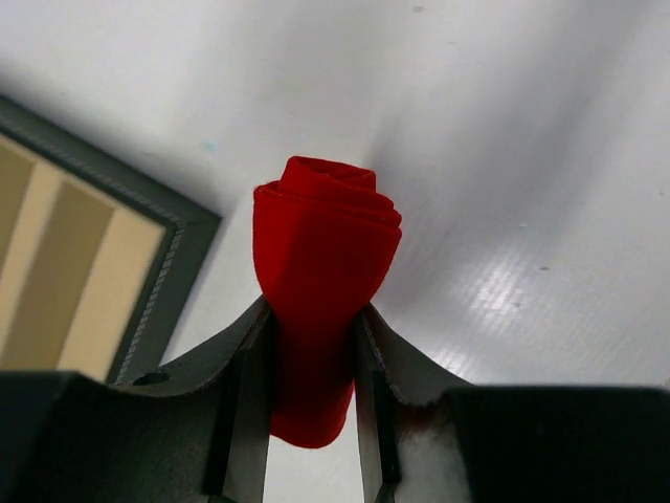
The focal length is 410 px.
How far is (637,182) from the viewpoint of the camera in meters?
0.191

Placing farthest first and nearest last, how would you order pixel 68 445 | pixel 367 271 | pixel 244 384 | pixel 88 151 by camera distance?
pixel 88 151 → pixel 367 271 → pixel 244 384 → pixel 68 445

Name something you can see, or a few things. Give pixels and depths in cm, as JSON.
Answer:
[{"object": "rolled red sock", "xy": [328, 236], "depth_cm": 11.4}]

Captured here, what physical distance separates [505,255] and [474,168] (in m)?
0.046

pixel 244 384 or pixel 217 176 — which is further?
pixel 217 176

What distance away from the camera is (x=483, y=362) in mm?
217

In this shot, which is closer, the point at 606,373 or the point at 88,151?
the point at 606,373

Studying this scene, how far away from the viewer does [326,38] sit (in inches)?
8.15

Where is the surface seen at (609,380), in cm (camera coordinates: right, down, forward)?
(14.1, 6.5, 20.7)

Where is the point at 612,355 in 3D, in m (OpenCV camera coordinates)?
(0.141, 0.051, 0.205)

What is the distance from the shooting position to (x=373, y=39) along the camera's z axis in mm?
203

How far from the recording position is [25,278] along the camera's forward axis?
0.256 metres

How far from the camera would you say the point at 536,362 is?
0.696 feet

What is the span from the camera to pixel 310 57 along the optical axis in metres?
0.210

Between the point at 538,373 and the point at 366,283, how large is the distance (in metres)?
0.145

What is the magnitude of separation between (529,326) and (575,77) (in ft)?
0.401

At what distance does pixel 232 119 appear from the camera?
0.731 ft

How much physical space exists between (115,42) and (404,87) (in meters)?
0.165
